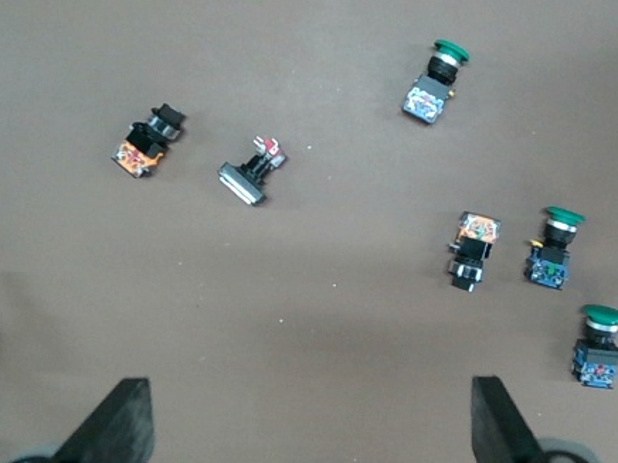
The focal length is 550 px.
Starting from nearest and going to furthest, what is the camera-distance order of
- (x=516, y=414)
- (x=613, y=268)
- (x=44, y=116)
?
(x=516, y=414) < (x=613, y=268) < (x=44, y=116)

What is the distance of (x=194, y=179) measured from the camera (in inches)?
22.58

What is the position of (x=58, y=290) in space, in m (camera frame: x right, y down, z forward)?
(-0.263, 0.062, 0.602)

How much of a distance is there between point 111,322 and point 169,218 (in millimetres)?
128

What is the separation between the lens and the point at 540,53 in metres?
0.526

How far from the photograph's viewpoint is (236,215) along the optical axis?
0.574m

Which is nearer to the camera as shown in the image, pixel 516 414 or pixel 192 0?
pixel 516 414

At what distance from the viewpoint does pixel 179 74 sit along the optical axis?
1.844 feet

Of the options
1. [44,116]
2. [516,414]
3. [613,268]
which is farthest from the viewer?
[44,116]

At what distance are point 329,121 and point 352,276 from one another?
0.162 metres

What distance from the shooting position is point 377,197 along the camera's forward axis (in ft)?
1.833

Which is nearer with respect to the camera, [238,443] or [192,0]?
[192,0]

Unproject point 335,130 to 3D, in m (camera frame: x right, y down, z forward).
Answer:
(0.027, -0.103, 0.554)

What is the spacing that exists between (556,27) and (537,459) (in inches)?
20.53

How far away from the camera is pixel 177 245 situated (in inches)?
22.99

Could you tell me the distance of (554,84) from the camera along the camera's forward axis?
528mm

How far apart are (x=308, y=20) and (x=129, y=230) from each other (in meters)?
0.284

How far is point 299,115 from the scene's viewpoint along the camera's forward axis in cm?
55.6

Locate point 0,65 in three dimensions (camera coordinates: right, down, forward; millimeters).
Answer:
(-319, -172, 578)

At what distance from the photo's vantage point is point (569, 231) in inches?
20.62

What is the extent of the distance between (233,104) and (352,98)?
0.399 ft

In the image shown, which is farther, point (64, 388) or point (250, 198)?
point (64, 388)

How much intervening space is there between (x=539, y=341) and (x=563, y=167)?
0.598 ft
